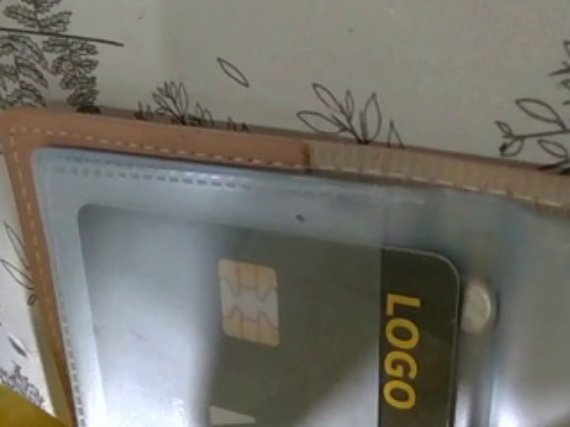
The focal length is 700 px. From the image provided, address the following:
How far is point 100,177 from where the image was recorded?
4.07 inches

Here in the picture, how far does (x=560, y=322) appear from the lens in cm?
7.0

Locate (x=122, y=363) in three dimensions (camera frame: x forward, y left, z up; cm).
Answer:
(11.1, 2.6, -2.4)

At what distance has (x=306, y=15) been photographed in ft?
0.28

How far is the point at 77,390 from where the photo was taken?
12.1 centimetres

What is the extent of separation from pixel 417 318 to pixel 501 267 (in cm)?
1.2

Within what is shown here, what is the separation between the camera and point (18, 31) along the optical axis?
0.12 meters

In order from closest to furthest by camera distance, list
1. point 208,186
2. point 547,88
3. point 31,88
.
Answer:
point 547,88 → point 208,186 → point 31,88

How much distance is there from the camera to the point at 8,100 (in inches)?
4.96

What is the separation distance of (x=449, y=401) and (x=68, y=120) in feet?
0.24

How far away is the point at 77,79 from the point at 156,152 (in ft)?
0.07

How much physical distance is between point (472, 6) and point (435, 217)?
0.02 metres

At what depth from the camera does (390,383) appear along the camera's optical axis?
8.3cm

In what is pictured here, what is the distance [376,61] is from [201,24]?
27 mm

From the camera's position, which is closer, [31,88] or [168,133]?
[168,133]

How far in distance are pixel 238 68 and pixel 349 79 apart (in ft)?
0.06

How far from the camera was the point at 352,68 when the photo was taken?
0.08 metres

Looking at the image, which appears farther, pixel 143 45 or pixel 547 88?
pixel 143 45

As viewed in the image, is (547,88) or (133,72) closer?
(547,88)

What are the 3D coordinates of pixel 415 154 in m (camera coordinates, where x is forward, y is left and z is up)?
(0.080, -0.015, 0.007)

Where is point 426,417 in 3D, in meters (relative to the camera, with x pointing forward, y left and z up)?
(0.082, -0.017, -0.025)

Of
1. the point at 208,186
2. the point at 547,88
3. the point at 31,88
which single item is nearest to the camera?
the point at 547,88

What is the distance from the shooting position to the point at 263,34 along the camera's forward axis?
0.09 metres
